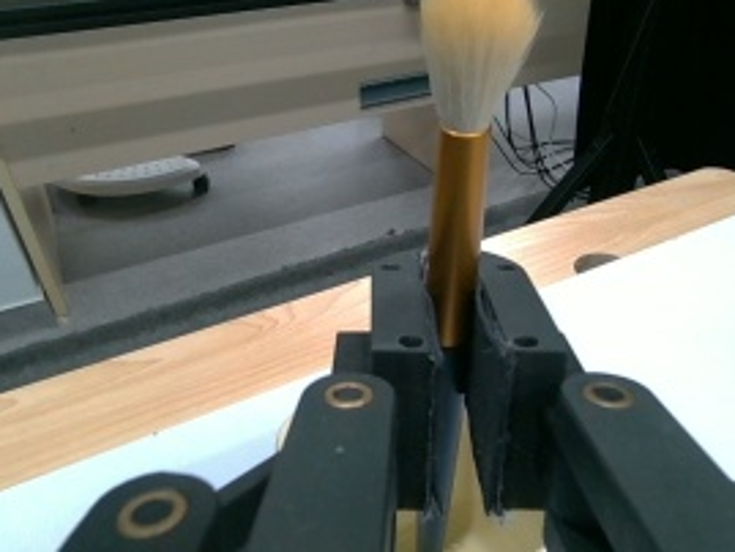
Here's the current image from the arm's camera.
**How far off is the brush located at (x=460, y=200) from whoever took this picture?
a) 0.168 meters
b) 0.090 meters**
b) 0.090 meters

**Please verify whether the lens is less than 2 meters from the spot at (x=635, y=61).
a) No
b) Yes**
b) Yes

